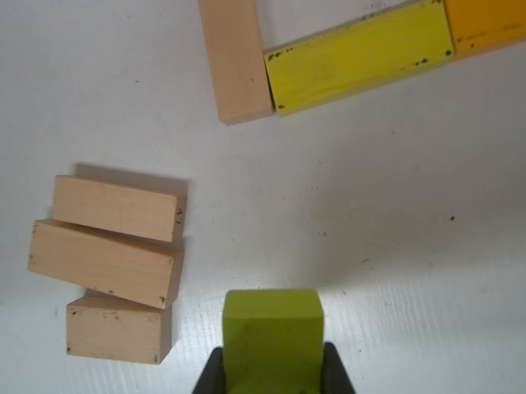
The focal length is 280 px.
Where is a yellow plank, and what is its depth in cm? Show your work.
Position in the image: (394, 45)
Edges: (270, 85), (447, 27)
Size in the image = √((447 − 270)² + (85 − 27)²) = 186 px
Actual size ≈ 9.0 cm
Depth = focal length × actual size ÷ size in the image = 280 × 9.0 ÷ 186 = 13.5 cm
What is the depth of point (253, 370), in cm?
7.9
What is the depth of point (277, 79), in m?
0.147
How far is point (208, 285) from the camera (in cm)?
17.6
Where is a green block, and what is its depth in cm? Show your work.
Position in the image: (272, 319)
Edges: (225, 374), (320, 374)
Size in the image = 320 − 225 = 95 px
Actual size ≈ 2.7 cm
Depth = focal length × actual size ÷ size in the image = 280 × 2.7 ÷ 95 = 8.0 cm
